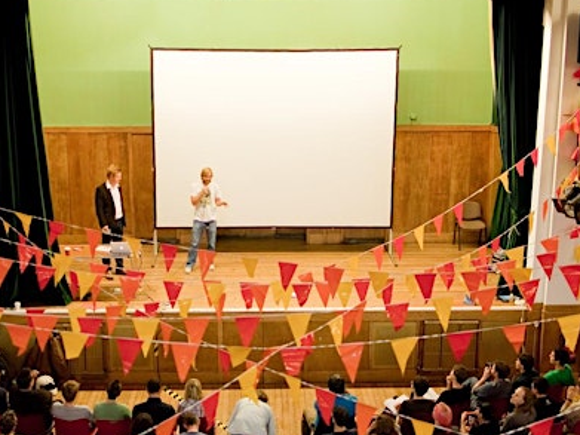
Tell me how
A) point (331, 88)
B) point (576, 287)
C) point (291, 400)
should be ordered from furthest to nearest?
1. point (331, 88)
2. point (291, 400)
3. point (576, 287)

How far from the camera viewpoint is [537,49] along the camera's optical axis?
11351 millimetres

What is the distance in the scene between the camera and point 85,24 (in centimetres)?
1351

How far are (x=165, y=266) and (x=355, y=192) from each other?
262cm

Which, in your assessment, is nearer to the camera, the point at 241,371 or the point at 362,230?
the point at 241,371

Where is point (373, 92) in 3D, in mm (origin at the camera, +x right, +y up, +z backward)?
(1045, 1568, -12842)

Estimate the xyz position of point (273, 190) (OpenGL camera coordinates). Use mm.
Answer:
(-213, 344, -13169)

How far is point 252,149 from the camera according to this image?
13.1 meters

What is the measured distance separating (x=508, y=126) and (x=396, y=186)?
2.47 metres

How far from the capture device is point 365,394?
11.1m

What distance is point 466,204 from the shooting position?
45.3 ft

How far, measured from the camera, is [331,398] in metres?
6.87

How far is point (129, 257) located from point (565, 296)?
513 centimetres

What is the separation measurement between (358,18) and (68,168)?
4352mm

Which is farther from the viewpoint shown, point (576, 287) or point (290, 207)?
point (290, 207)

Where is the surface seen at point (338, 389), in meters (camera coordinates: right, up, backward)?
(0.41, -1.44, -8.51)

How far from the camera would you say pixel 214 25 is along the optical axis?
13.5 m

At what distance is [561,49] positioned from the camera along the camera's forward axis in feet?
35.7

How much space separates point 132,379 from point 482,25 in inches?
265

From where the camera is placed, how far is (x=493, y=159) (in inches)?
543

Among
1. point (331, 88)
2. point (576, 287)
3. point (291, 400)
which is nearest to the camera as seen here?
point (576, 287)

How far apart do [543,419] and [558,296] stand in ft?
14.8

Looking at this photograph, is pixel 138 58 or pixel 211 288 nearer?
pixel 211 288
